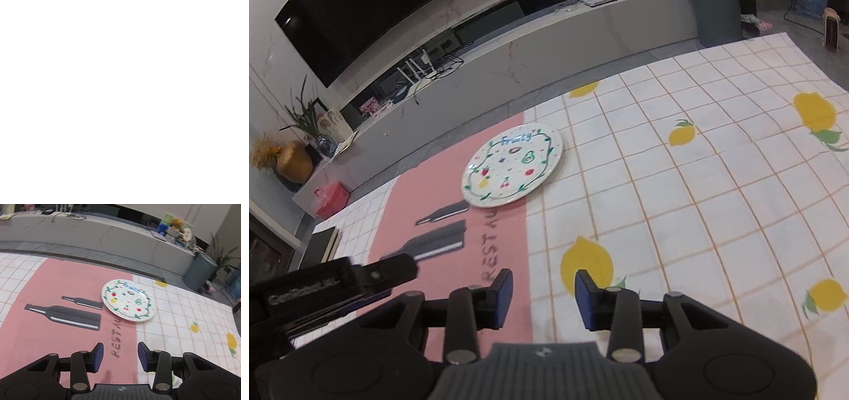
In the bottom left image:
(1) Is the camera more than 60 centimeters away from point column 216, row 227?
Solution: yes
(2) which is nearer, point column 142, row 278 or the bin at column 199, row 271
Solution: point column 142, row 278
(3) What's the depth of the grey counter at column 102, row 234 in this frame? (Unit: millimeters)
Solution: 1229
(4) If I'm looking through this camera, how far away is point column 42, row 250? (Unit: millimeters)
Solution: 1128
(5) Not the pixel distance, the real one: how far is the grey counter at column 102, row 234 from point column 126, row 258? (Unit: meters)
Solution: 0.353
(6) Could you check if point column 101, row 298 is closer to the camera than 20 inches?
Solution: yes
